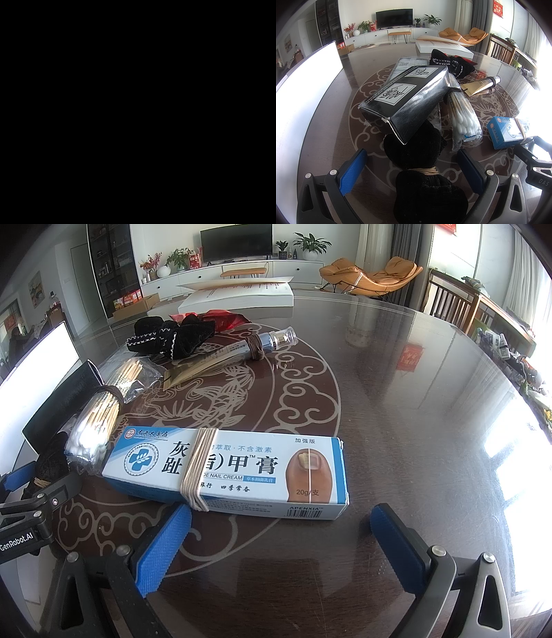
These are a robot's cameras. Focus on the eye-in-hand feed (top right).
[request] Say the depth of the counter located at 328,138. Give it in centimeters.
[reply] ~12.0cm
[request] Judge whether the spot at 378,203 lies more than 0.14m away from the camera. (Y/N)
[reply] N
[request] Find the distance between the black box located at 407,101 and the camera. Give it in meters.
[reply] ~0.087m
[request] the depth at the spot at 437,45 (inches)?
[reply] ~12.3in
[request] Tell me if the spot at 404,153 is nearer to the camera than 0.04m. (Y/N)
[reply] N
